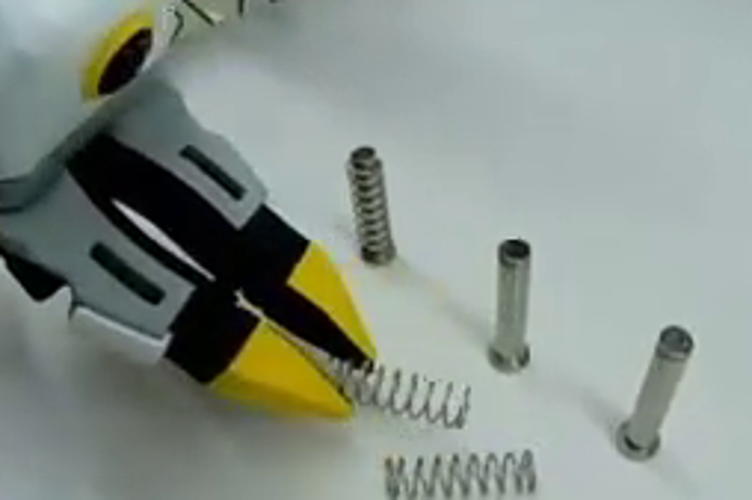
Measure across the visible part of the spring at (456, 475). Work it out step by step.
Real size ≈ 5.3 cm
Edges: (386, 479), (534, 472)
Size in the image = √((534 - 386)² + (479 - 472)²) = 148 px
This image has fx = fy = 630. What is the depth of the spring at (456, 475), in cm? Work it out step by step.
Distance from the camera = focal length × real size / size in the image = 630 × 5.3 / 148 = 22.6 cm
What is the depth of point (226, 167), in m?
0.213
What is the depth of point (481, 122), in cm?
37.9
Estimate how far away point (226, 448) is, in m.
0.238
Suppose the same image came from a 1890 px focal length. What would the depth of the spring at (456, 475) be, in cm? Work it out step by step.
Distance from the camera = focal length × real size / size in the image = 1890 × 5.3 / 148 = 67.7 cm
